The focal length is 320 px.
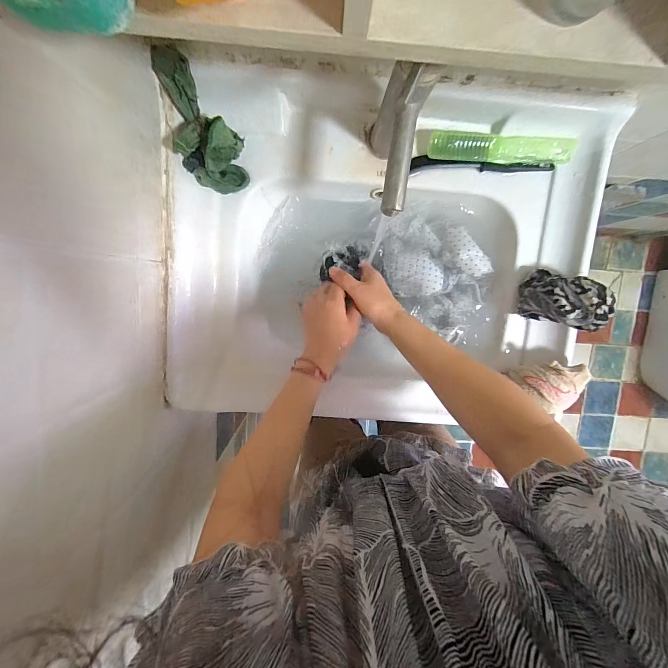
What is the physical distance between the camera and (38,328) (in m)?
0.262

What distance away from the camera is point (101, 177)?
0.319 meters

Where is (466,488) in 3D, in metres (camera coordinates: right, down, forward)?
(0.123, 0.144, 0.299)

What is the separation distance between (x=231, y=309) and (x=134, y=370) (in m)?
0.159

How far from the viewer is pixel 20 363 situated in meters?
0.247

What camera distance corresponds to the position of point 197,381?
0.495 m

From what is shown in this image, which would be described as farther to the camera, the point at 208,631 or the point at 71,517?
the point at 71,517

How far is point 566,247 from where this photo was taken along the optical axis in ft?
1.562

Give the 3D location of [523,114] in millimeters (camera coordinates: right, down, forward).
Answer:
(254, -293, 428)

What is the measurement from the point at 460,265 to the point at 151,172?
460mm

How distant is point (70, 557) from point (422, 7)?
55.1 cm

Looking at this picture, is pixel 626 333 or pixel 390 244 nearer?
pixel 390 244

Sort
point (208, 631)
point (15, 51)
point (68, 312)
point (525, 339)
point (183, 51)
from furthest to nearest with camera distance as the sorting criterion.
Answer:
point (525, 339), point (183, 51), point (68, 312), point (15, 51), point (208, 631)

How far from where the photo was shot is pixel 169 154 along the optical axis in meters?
0.431

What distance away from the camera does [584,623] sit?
184mm

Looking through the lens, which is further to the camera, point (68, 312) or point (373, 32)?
point (68, 312)

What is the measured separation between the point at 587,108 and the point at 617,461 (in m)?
0.443

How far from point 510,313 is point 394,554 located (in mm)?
402

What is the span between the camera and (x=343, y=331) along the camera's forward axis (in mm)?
422

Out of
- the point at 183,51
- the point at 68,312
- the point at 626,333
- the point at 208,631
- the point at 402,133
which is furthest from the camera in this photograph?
the point at 626,333

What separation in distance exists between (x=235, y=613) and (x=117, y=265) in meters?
0.348

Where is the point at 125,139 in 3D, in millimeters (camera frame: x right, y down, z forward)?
(-227, -211, 349)

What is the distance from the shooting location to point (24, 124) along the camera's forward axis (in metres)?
0.236
